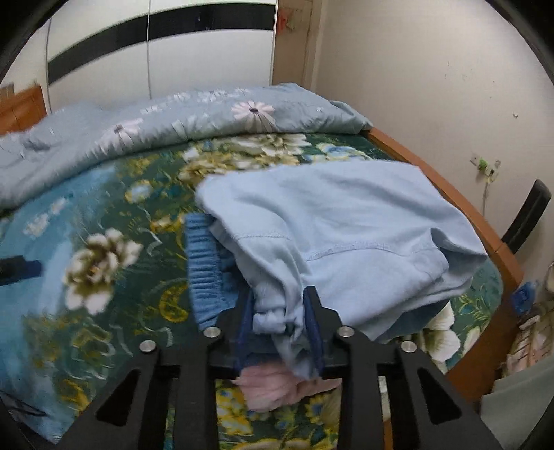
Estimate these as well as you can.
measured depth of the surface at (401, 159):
560 mm
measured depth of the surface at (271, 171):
213 mm
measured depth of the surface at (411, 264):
134 mm
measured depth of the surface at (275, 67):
2495 mm
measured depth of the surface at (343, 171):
202 mm
